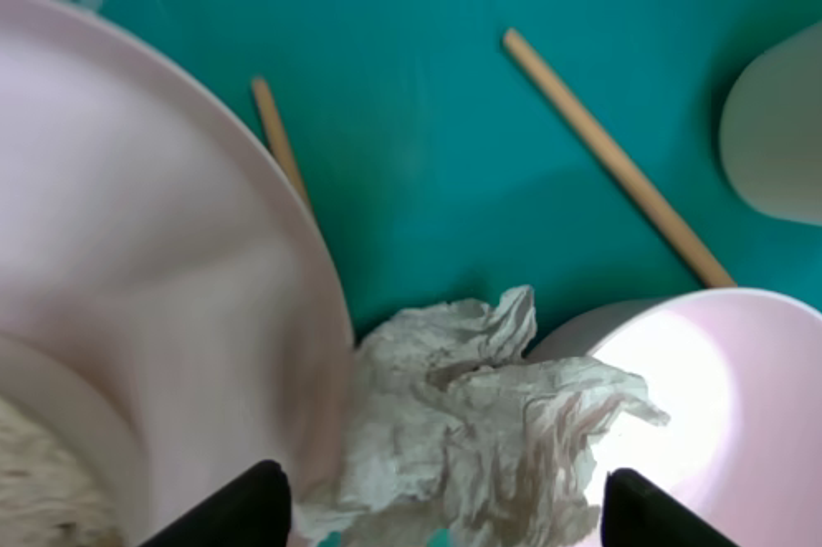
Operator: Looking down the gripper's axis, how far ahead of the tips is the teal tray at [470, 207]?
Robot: Still 0.089m.
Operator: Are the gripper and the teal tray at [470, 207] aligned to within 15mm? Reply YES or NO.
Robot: NO.
